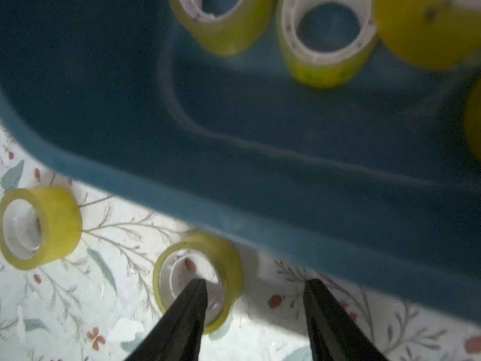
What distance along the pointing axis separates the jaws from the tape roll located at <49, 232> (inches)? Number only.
1.2
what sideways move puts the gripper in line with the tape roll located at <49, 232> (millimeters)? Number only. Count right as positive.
-123
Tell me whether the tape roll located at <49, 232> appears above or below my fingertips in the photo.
above
